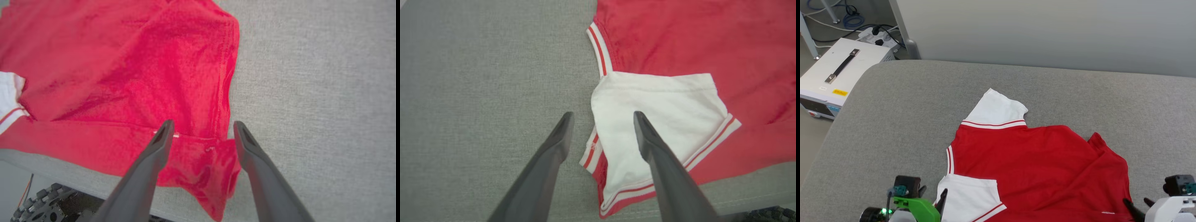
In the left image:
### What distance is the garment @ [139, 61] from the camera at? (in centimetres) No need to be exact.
around 17 cm

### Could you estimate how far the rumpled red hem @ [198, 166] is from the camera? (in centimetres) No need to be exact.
around 14 cm

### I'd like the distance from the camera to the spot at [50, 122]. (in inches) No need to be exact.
around 7 in

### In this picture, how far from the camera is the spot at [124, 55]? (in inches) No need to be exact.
around 6 in

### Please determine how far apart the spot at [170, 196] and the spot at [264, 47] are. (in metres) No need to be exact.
around 0.18 m

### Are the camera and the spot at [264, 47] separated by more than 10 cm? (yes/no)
yes

